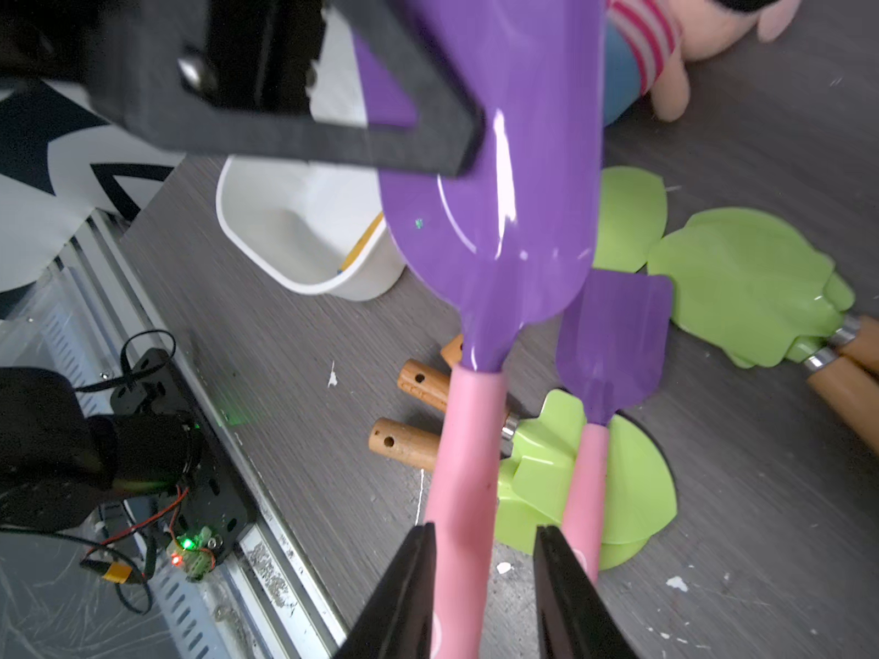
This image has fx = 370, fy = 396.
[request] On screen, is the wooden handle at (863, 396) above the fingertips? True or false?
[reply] True.
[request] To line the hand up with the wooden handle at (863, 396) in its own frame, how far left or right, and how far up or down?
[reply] It's 190 mm right and 25 mm down.
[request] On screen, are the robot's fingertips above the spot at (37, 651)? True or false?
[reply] True.
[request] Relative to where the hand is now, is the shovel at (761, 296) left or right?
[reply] Right, no doubt.
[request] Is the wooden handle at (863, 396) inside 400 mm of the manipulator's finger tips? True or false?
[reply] true
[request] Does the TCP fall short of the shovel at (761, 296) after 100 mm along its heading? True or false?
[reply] true
